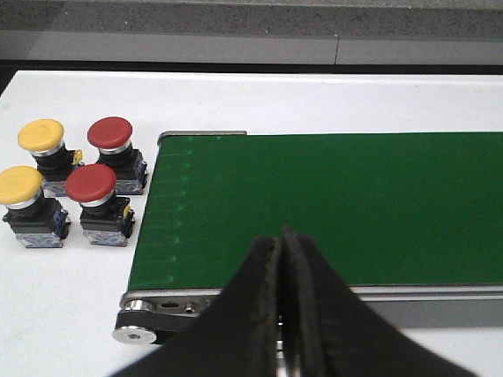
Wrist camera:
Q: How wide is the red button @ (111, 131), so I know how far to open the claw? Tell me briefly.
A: The red button @ (111, 131): about 3.7 cm.
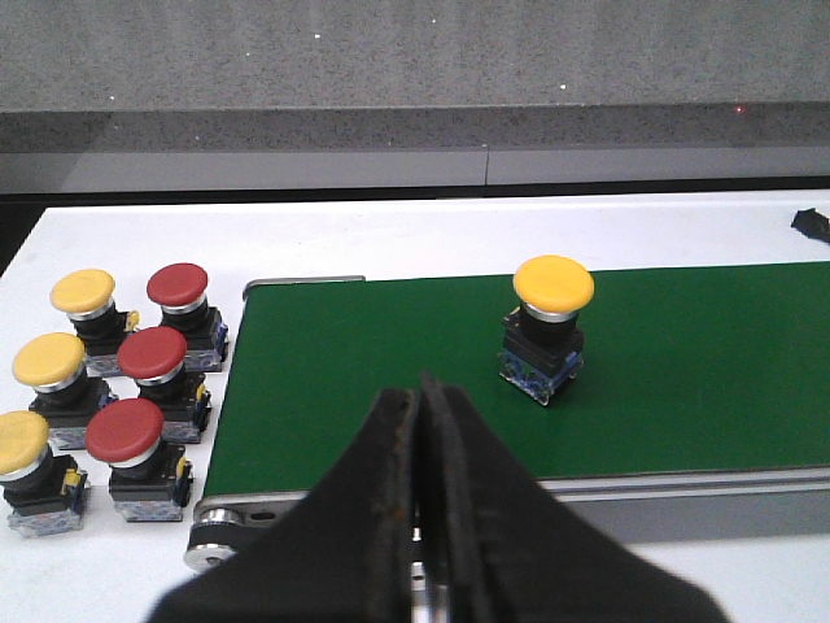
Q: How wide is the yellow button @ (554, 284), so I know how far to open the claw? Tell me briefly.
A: The yellow button @ (554, 284): about 3.7 cm.
